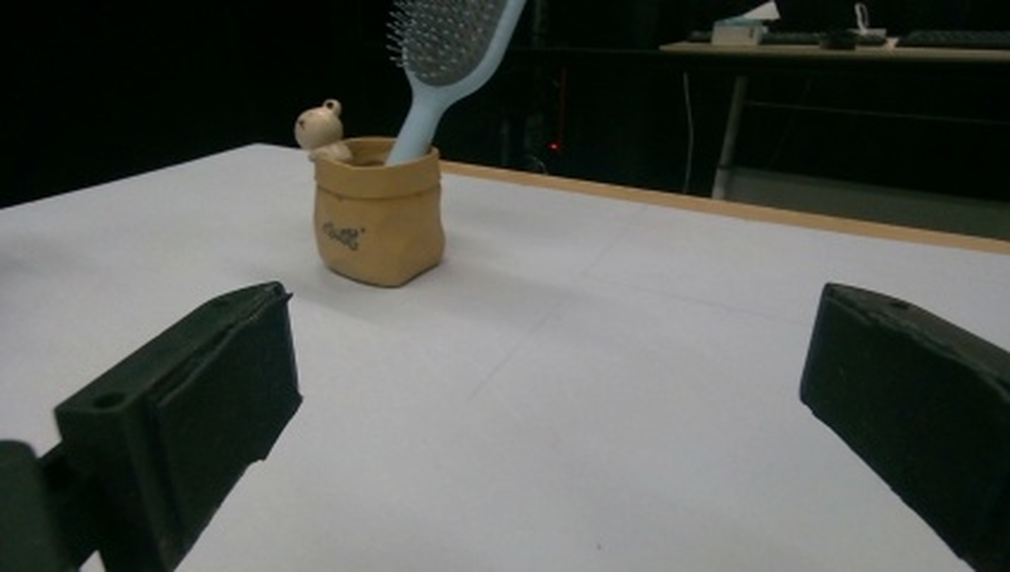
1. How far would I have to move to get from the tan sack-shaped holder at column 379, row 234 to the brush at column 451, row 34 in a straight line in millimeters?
approx. 126 mm
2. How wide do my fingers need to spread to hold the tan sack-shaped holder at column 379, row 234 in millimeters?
approx. 77 mm
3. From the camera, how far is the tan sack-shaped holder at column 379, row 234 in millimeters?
approx. 306 mm
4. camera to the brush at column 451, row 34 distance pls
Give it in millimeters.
approx. 306 mm
